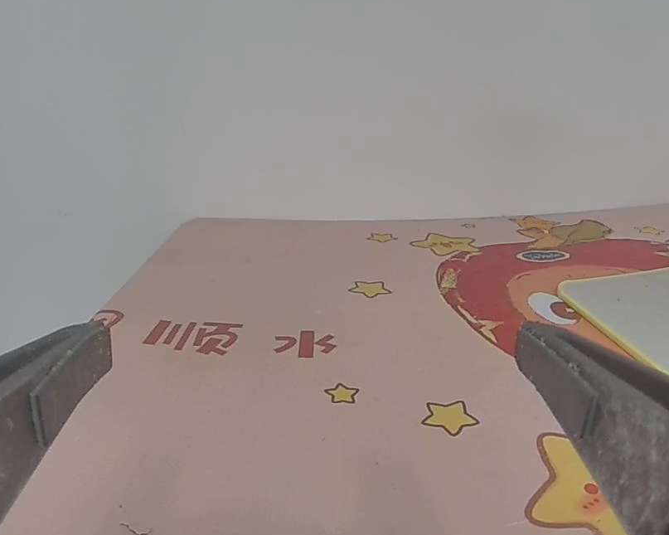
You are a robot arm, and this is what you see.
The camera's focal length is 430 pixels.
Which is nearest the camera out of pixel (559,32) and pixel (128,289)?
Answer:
Pixel (128,289)
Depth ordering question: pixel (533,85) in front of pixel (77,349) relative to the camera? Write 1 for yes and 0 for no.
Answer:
0
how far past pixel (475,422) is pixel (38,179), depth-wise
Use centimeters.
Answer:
33.0 cm
